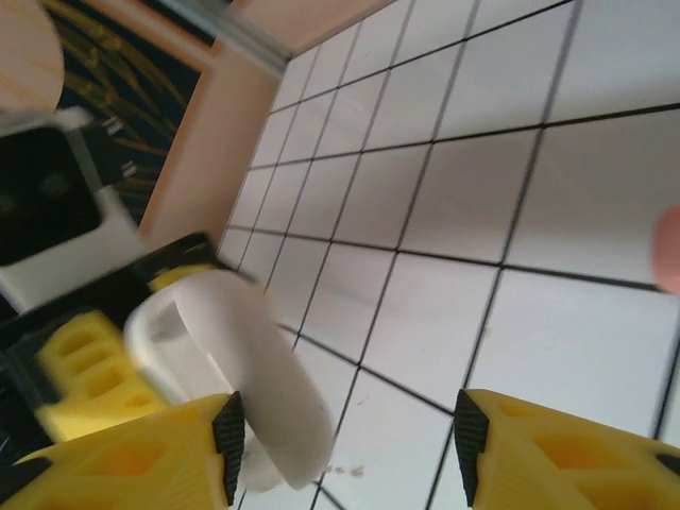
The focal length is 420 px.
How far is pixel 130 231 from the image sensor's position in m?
0.175

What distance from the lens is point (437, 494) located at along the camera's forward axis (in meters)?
0.254

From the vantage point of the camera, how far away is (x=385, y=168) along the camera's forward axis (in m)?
0.402

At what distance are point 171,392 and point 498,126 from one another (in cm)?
29.3

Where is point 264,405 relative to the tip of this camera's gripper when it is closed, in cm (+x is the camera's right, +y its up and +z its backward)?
(-2.0, 0.0, -0.4)

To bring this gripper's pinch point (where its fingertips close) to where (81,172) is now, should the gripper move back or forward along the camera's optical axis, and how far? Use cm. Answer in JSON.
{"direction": "forward", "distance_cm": 5.3}

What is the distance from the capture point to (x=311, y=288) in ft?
1.421

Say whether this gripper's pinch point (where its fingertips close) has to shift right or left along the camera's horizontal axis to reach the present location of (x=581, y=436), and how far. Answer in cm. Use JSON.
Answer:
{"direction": "right", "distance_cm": 3.8}

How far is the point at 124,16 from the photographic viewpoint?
635 mm

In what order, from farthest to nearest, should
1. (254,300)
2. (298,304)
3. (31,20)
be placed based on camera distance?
1. (31,20)
2. (298,304)
3. (254,300)

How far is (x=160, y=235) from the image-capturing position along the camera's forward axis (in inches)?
27.37

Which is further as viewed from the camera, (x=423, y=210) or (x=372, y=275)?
(x=372, y=275)

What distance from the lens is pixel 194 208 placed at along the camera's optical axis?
721 mm

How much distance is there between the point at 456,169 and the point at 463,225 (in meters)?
0.052

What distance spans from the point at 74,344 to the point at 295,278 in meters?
0.336

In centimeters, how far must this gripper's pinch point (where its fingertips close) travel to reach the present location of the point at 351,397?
25.7

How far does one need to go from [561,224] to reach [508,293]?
52 mm

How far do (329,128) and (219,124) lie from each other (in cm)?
30.2

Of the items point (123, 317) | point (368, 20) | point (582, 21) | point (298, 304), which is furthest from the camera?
point (368, 20)

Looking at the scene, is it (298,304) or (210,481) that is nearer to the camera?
(210,481)

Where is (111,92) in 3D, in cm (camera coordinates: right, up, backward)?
(-35.0, 25.5, -63.7)

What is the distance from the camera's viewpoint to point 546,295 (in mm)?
243

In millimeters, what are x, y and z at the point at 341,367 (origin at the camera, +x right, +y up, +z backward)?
(2, -92, -360)

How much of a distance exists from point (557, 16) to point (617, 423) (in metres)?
0.276

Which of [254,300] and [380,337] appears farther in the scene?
[380,337]

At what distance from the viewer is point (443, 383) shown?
0.277 meters

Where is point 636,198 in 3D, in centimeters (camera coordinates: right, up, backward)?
(15.9, 3.3, -22.2)
